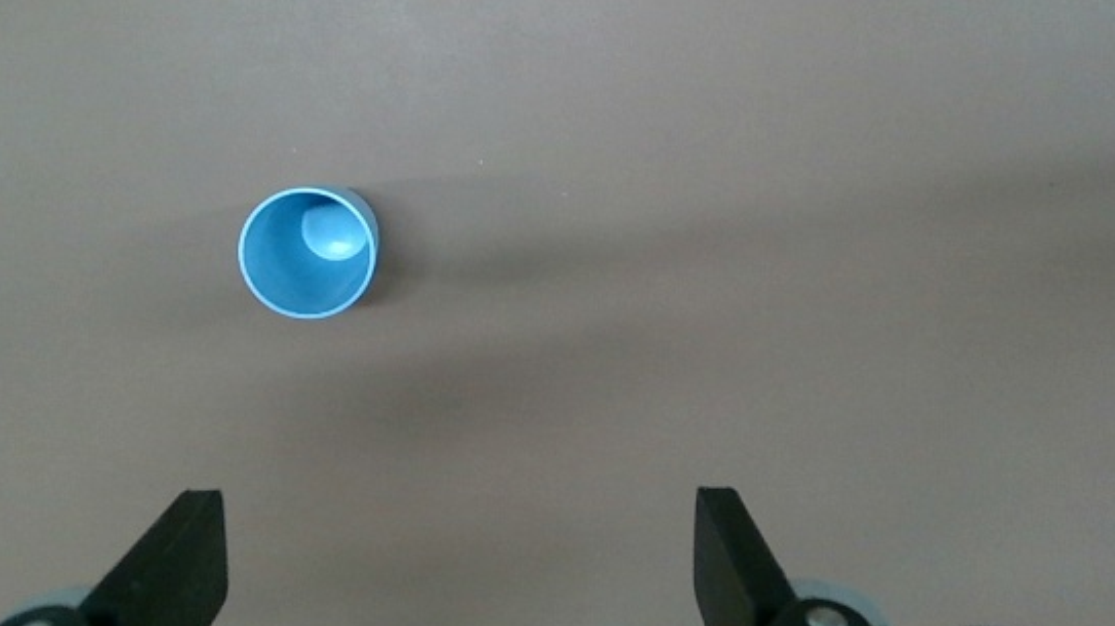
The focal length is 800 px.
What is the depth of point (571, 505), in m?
0.60
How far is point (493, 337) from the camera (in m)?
0.58
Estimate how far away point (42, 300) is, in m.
0.56
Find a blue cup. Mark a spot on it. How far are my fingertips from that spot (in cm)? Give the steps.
Where the fingertips would meet: pixel (463, 504), depth ≈ 16.4 cm
Blue cup: pixel (309, 245), depth ≈ 55.7 cm
Ahead = object depth − fingertip depth = 55.7 − 16.4 = 39.3 cm
Right of the fingertips ≈ -13.3 cm
Down from the fingertips ≈ -3.3 cm
Distance = √(ahead² + right² + down²) = √(39.3² + (-13.3)² + (-3.3)²) = 41.6 cm
